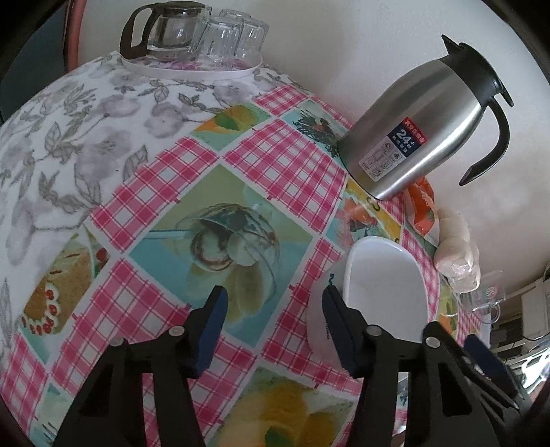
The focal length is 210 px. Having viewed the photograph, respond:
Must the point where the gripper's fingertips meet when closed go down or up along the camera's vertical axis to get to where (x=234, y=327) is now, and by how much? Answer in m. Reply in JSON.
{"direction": "down", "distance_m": 0.030}

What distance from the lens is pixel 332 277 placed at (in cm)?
13.3

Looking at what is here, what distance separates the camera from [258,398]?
122mm

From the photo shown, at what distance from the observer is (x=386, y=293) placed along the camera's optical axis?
173mm

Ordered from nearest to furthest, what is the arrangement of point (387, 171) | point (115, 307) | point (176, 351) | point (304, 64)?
point (176, 351) → point (115, 307) → point (387, 171) → point (304, 64)

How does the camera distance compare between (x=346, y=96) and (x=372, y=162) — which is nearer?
(x=372, y=162)

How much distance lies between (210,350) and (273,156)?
195 mm

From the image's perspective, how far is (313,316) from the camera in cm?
15.0

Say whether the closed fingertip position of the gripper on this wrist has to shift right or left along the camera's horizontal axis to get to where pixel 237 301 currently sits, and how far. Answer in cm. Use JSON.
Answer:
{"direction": "left", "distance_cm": 2.7}

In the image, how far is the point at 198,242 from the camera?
0.151 meters

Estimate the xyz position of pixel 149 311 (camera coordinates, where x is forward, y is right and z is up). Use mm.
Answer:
(118, -84, -50)

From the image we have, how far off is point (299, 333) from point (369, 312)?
0.073 m

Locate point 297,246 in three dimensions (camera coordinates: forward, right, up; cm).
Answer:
(18.7, 2.1, -0.8)

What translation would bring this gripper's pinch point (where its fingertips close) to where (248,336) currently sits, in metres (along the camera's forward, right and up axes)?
(0.009, -0.018, -0.037)

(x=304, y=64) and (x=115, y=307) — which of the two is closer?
(x=115, y=307)

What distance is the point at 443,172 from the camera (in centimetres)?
34.6

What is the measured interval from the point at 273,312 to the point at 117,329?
0.117 metres

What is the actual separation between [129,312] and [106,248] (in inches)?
1.94

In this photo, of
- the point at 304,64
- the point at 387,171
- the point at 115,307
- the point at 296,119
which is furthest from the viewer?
the point at 304,64

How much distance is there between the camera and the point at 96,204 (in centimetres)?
12.3

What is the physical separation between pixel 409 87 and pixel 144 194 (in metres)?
0.297

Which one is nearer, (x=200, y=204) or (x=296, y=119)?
(x=200, y=204)

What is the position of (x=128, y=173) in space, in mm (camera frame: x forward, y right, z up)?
(144, -126, 54)

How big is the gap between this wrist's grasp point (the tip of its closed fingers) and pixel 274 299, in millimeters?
32

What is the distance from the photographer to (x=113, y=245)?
12.1 centimetres

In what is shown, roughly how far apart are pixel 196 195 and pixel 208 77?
8.22 inches

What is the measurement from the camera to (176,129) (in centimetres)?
18.1
